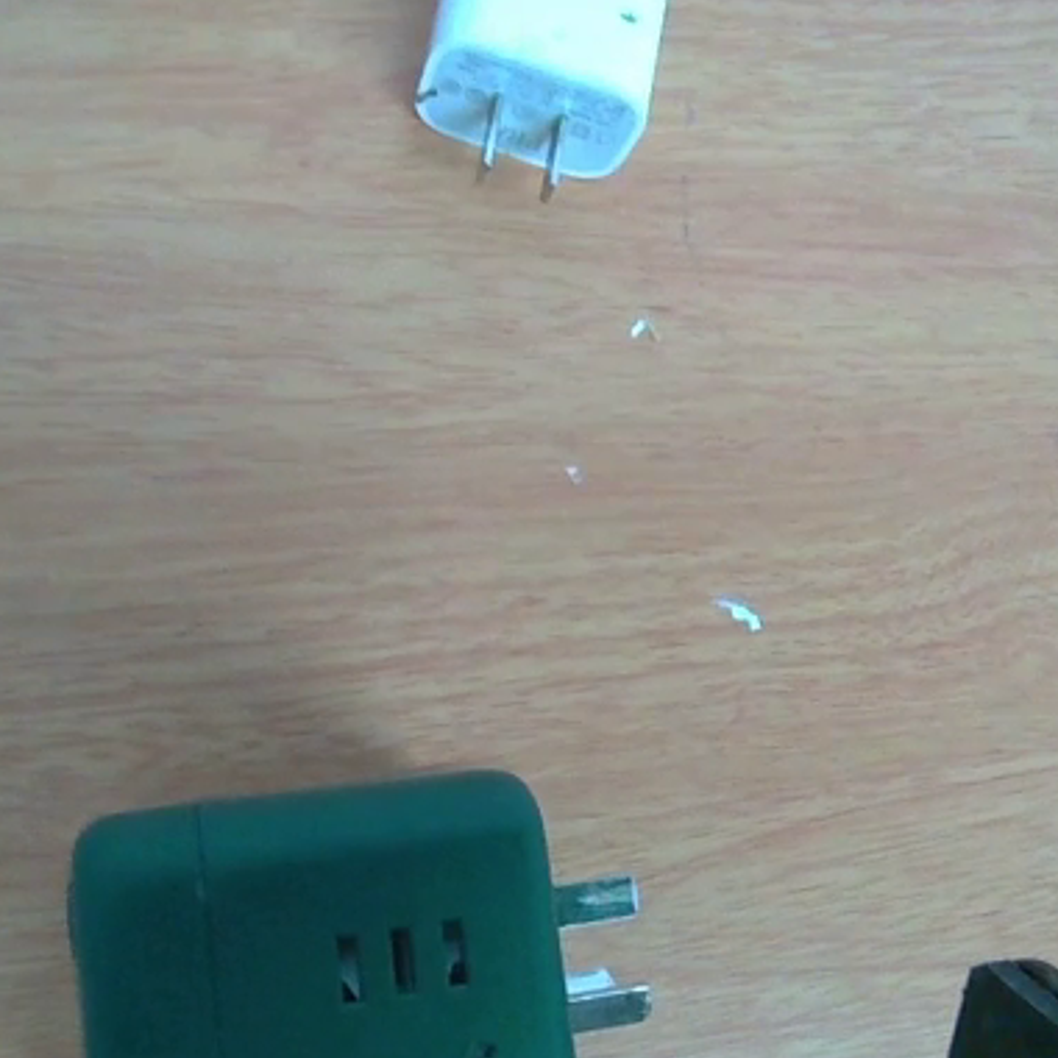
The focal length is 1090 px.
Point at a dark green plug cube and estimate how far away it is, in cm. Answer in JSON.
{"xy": [329, 1039], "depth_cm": 12.5}
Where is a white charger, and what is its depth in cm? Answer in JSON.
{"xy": [538, 65], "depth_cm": 19.3}
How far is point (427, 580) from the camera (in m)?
0.20
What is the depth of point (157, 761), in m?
0.18
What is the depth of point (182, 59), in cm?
20.5
